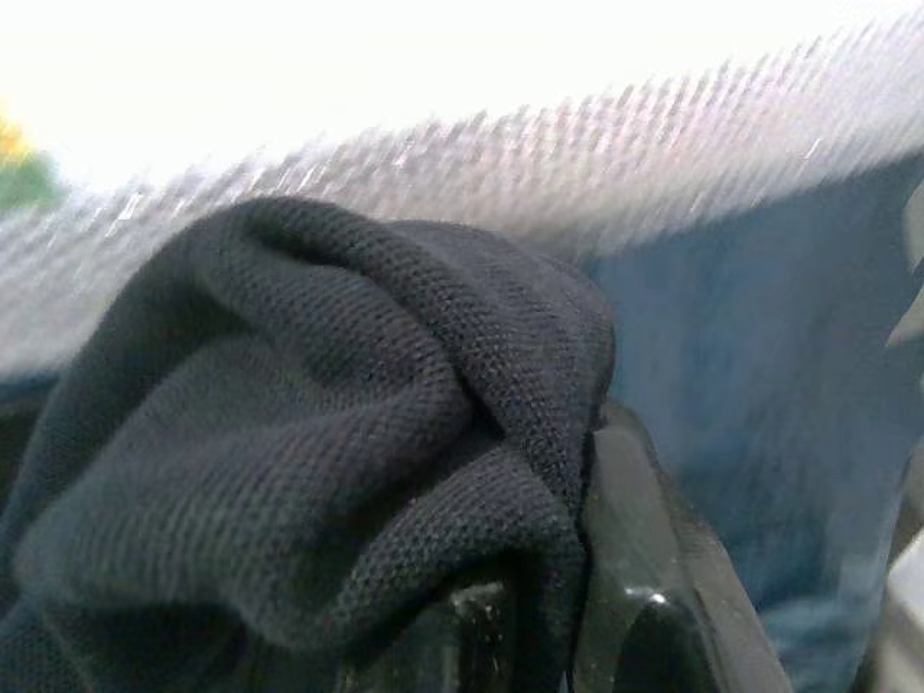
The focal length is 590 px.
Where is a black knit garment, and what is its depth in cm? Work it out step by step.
Position in the image: (328, 410)
Edges: (306, 202), (306, 657)
Apparent size = 657 − 202 = 455 px
Actual size ≈ 4.8 cm
Distance from the camera = focal length × actual size / apparent size = 590 × 4.8 / 455 = 6.2 cm
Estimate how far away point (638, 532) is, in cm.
6.0
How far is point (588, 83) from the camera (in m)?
0.224
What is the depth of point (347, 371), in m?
0.062
